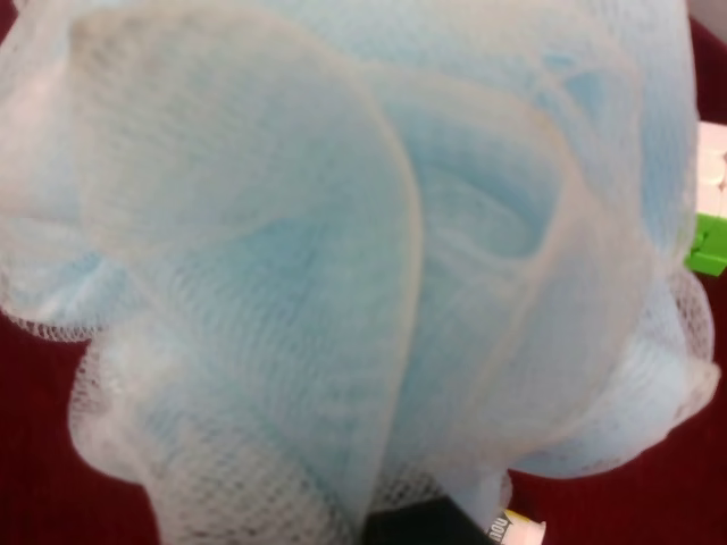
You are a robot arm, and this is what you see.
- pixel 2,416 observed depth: 39.5cm.
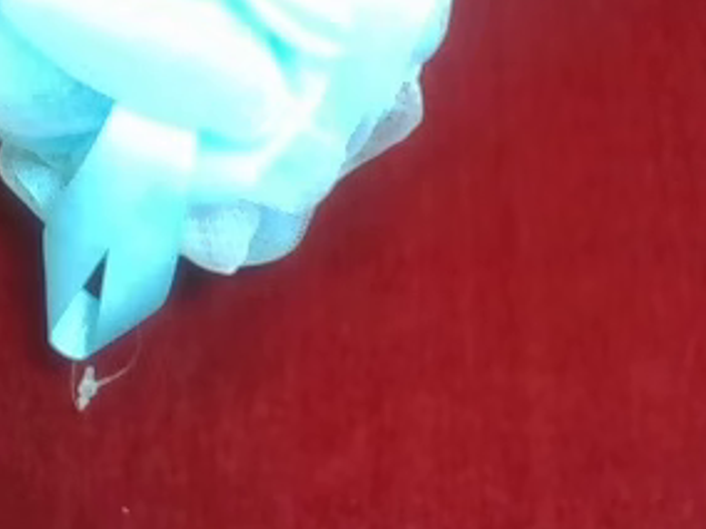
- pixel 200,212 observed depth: 35.8cm.
